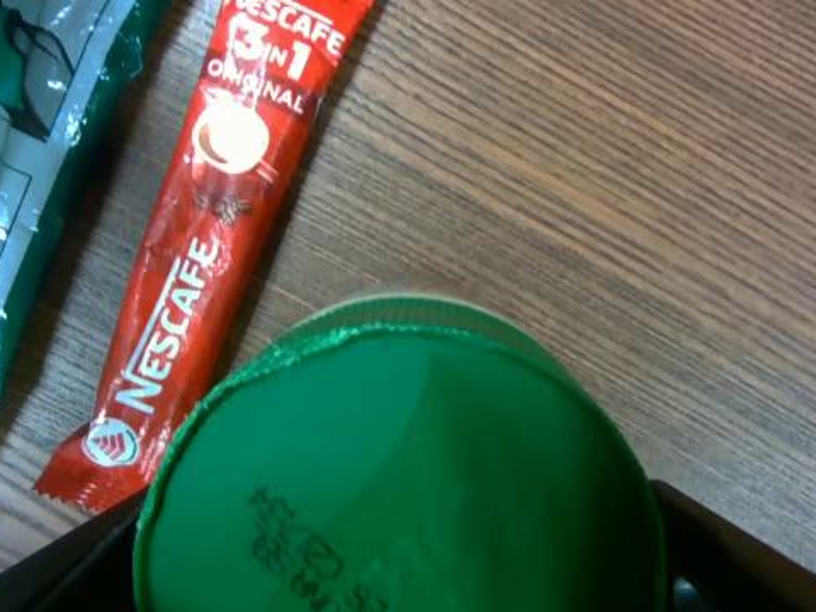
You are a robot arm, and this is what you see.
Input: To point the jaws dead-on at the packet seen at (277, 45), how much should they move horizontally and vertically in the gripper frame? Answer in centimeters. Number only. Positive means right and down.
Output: (-3.2, -7.3)
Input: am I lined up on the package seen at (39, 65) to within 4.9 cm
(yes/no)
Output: No
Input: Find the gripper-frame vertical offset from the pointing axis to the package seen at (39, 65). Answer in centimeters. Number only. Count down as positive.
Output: -6.9
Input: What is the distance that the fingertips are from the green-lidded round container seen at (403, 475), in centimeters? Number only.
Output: 3.3
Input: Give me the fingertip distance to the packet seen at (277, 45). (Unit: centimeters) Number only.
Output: 10.8
